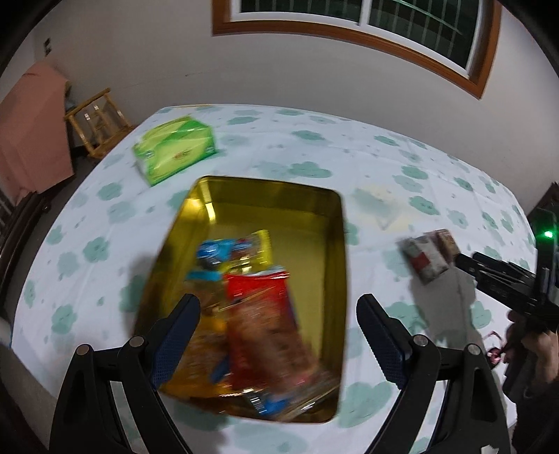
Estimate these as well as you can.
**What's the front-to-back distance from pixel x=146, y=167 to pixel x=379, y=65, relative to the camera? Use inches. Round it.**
18

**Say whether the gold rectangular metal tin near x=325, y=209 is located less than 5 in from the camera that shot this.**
No

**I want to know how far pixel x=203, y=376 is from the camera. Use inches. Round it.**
5

